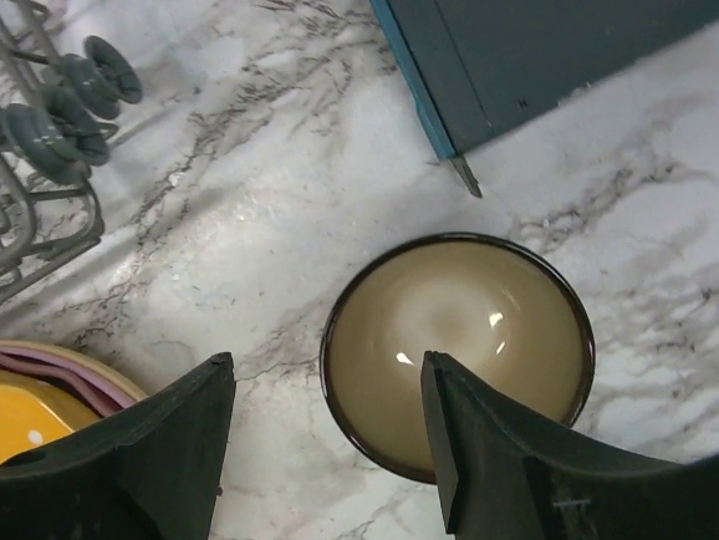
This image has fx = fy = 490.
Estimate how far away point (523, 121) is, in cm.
19.0
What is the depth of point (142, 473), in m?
0.09
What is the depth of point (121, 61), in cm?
20.9
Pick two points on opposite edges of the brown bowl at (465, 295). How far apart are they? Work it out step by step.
Physical size ≈ 11.0 cm
Edge pixels: (328, 401), (577, 296)
Size in the image = √((577 - 328)² + (401 - 296)²) = 270 px
